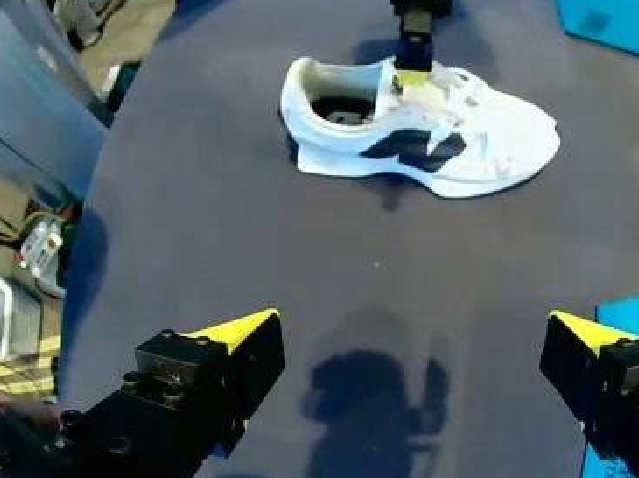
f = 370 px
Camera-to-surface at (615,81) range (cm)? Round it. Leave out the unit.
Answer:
37
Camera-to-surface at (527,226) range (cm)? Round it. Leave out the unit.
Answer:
35
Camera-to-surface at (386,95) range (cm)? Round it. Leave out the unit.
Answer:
29
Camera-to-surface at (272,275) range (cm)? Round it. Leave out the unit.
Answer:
38
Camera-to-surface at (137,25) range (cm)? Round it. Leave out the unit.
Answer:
160
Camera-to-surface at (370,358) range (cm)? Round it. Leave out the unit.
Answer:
34
